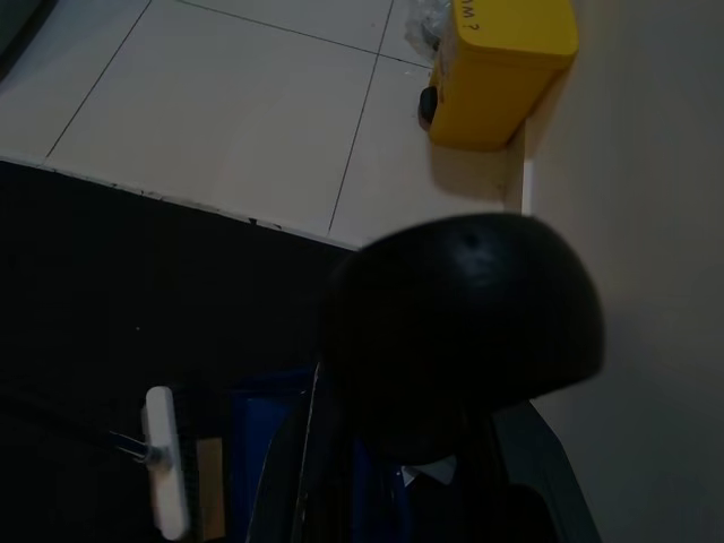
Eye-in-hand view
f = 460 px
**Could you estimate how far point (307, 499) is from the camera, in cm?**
~6.7 cm

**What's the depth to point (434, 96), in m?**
~0.955 m

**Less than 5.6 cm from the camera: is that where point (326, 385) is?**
no

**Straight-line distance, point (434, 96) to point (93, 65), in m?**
~0.697 m

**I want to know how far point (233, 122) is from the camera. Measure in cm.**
~91.5 cm

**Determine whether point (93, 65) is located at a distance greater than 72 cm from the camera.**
yes

